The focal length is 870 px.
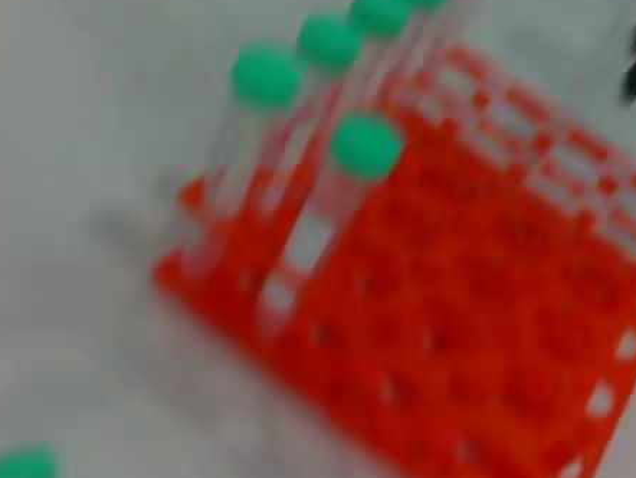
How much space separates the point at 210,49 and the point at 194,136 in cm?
7.9

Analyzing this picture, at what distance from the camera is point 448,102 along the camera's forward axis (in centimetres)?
45.3

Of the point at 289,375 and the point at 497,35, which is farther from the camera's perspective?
the point at 497,35

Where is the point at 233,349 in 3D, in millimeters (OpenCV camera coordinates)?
(-34, 44, 351)

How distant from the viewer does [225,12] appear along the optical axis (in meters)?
0.53

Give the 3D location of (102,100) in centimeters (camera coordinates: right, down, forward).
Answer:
(-10.5, -6.8, 42.9)

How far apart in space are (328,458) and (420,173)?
0.14m

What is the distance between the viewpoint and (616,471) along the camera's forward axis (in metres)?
0.38

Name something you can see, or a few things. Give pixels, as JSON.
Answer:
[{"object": "rack", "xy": [590, 363]}]

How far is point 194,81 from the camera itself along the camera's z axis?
466 millimetres

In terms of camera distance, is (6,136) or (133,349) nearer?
(133,349)

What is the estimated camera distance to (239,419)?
1.081 feet

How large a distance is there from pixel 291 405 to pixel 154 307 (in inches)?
2.65

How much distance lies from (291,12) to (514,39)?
0.589 ft

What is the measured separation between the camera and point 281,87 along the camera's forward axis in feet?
0.96

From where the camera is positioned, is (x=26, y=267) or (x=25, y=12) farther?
(x=25, y=12)

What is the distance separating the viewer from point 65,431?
30.1 cm

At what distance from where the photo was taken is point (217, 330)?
13.83 inches
